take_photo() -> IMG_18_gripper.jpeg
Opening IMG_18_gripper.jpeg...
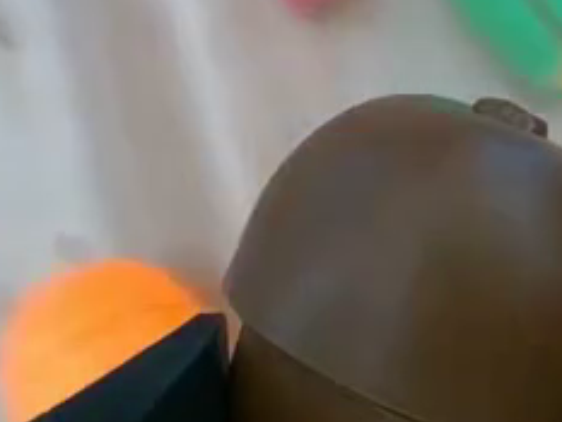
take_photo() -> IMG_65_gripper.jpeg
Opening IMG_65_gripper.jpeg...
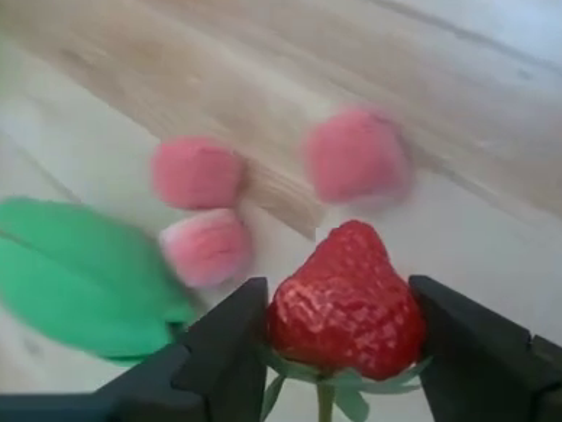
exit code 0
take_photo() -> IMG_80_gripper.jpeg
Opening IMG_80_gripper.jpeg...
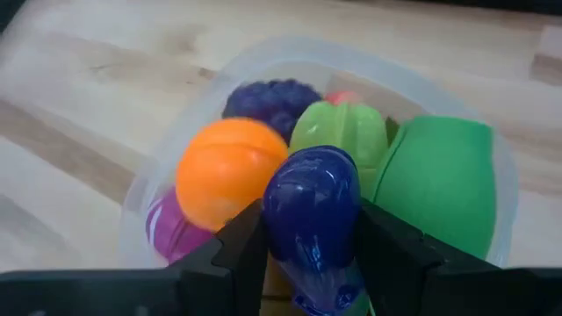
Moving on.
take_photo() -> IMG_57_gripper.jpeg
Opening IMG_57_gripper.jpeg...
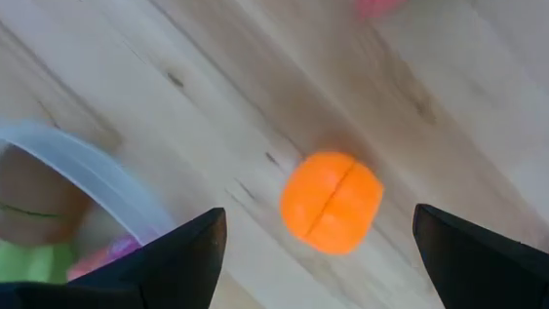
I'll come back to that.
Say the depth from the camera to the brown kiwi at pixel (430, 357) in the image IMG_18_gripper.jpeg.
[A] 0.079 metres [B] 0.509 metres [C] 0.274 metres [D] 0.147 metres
[A] 0.079 metres
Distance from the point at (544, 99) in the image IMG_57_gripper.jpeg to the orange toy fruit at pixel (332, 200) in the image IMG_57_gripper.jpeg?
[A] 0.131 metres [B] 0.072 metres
[A] 0.131 metres
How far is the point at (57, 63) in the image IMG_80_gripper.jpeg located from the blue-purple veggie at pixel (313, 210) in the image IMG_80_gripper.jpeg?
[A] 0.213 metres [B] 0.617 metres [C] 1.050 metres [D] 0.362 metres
[D] 0.362 metres
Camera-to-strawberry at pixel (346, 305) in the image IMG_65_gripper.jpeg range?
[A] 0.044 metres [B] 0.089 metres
[B] 0.089 metres
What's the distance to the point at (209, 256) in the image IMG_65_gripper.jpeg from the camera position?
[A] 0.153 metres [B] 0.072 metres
[A] 0.153 metres
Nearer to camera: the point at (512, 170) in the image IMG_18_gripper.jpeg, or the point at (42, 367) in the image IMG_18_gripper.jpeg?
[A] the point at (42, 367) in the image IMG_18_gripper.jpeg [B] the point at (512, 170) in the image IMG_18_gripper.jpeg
[B] the point at (512, 170) in the image IMG_18_gripper.jpeg
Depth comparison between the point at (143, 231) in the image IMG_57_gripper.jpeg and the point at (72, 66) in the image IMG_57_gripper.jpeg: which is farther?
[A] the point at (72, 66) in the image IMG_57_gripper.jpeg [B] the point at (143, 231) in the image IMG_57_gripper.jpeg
[A] the point at (72, 66) in the image IMG_57_gripper.jpeg
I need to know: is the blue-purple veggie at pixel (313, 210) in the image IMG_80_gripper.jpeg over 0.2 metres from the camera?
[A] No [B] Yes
[A] No
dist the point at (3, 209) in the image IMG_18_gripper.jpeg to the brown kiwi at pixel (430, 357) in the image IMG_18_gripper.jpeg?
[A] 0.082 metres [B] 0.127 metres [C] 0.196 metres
[C] 0.196 metres
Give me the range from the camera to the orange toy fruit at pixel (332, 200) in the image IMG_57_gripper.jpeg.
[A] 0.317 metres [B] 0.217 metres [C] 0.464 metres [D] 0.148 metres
[D] 0.148 metres
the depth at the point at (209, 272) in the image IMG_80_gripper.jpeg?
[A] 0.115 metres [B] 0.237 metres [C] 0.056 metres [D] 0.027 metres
[C] 0.056 metres
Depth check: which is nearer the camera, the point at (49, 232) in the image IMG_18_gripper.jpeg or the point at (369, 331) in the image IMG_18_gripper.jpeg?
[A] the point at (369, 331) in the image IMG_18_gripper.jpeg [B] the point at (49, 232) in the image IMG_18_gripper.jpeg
[A] the point at (369, 331) in the image IMG_18_gripper.jpeg
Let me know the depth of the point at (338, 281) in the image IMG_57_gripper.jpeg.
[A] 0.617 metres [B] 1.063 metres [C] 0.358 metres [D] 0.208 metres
[D] 0.208 metres
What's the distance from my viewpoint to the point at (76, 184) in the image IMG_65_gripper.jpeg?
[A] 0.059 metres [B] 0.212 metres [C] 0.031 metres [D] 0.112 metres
[B] 0.212 metres
